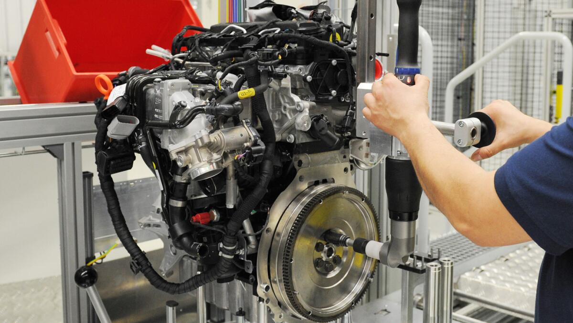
Prompt: From this vantage point, how far off is the black tool grip at (402, 190)? Reply in plain English.
Response: It's about 1.41m away.

Prompt: camera to the point at (174, 127) distance pls
Reply in plain English.
Response: Estimated at 1.40m.

Prompt: Straight-line distance, the point at (174, 183) to the black tool grip at (402, 190)? Reply in plain English.
Response: My estimate is 0.38m.

